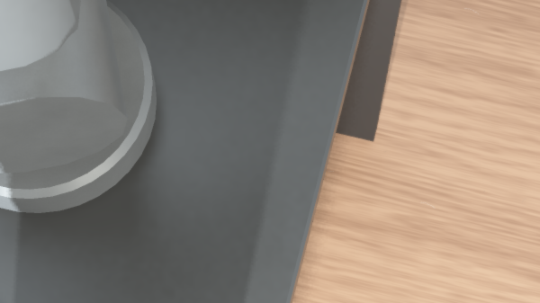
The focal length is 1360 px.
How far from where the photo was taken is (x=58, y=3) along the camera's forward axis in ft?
2.050

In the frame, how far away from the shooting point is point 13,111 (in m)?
0.650

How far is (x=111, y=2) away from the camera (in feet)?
2.663

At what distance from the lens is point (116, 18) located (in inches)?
30.31

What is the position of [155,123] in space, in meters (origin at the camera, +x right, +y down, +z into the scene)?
(-0.066, -0.016, 0.786)

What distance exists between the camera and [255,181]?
0.774 m

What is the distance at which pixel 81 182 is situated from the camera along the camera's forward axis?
0.741m

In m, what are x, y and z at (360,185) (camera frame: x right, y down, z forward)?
(0.106, 0.040, 1.596)

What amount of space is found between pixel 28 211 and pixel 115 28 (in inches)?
4.47

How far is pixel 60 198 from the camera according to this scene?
74.6cm

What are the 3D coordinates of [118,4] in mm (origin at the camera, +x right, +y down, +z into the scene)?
(-90, -87, 811)

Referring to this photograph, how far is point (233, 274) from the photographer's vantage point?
75.7 centimetres

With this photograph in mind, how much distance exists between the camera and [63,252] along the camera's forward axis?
0.762 meters
